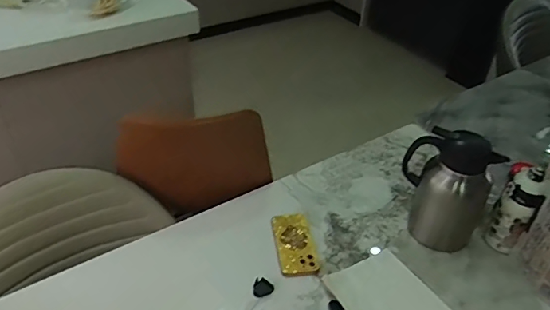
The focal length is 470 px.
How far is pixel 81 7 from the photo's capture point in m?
1.235

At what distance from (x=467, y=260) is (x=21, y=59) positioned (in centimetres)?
123.8

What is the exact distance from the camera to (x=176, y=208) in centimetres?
109.4

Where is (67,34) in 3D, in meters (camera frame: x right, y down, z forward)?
(-0.563, -0.326, 1.263)

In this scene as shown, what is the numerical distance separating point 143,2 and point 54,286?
0.874m

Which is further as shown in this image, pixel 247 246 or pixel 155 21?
pixel 155 21

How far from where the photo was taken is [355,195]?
116.1 cm

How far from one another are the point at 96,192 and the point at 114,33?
506 millimetres

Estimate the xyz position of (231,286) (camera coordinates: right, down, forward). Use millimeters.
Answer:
(-85, 257, 913)

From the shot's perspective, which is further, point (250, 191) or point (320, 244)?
point (250, 191)

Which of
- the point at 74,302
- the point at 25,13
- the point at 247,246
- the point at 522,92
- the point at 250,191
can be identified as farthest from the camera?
the point at 522,92

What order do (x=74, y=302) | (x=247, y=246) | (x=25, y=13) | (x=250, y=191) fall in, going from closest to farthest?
(x=74, y=302)
(x=247, y=246)
(x=250, y=191)
(x=25, y=13)

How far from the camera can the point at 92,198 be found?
1032 millimetres

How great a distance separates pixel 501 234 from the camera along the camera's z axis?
1.036m

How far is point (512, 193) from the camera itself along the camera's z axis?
994mm

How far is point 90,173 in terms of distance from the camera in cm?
103.1

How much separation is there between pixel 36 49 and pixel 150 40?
11.86 inches

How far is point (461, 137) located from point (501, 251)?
28.4cm

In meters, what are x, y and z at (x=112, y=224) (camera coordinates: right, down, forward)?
(-0.367, 0.158, 1.053)

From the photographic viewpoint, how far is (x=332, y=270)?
0.975 meters

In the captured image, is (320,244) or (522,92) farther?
(522,92)

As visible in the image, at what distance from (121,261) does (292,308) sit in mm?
346

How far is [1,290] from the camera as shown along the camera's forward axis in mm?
948
